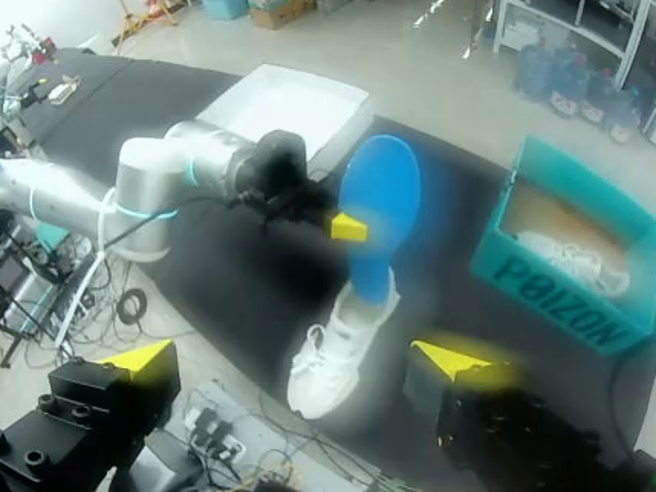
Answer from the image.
need distance the spot at pixel 43,72 to the shoe near 329,358
A rough figure will do.

about 3322 mm

how far away is the shoe near 329,358 from the camera in this shot
A rough figure will do.

about 466 mm

I want to know how far the spot at pixel 43,72 is from the camera. A rough figure will do.

about 1728 mm

For this image, determine the depth of the spot at pixel 496,66. A rough figure will do.

about 2121 mm

What's the depth to the spot at pixel 390,231? A rough figure will do.

about 338 mm

